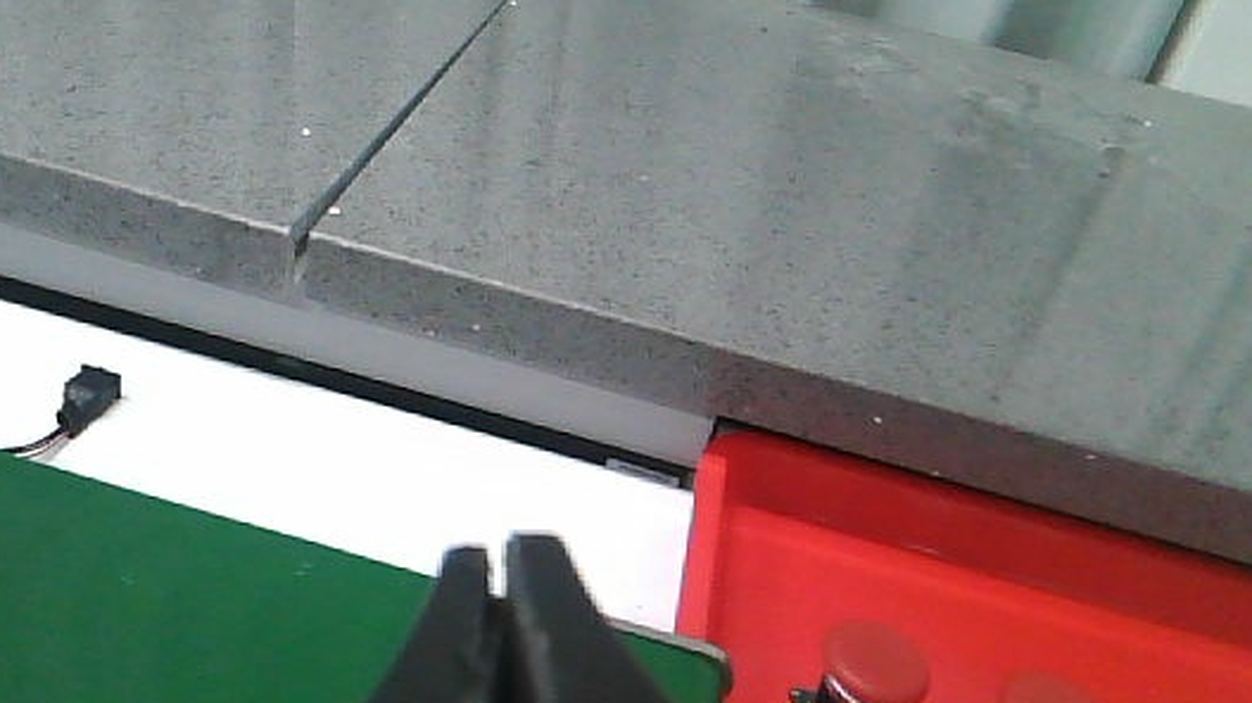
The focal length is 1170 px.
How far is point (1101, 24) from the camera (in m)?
1.070
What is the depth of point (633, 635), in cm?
42.1
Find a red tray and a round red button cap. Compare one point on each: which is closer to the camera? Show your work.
Red tray: at (811, 540), depth: about 58.5 cm
Round red button cap: at (873, 661), depth: about 41.9 cm
Compare the depths: 41.9 < 58.5
Answer: round red button cap
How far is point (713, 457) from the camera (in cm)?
58.2
